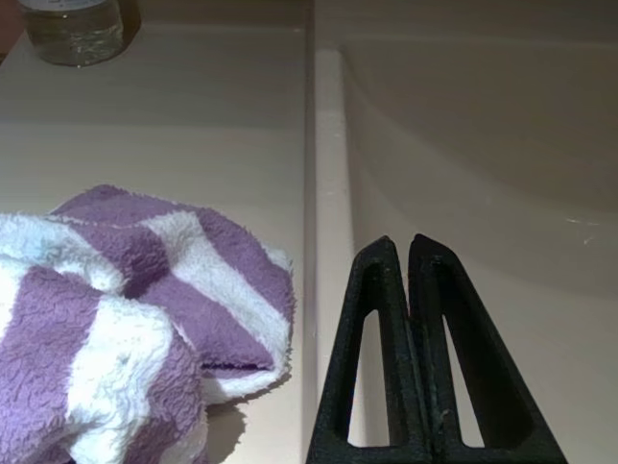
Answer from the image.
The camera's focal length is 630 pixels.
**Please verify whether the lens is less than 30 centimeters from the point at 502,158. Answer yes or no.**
no

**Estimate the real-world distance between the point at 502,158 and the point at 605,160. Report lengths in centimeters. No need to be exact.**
7

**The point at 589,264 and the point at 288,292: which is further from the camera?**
point at 589,264

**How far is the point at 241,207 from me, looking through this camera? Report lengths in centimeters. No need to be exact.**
36

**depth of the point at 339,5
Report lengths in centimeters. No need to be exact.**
43

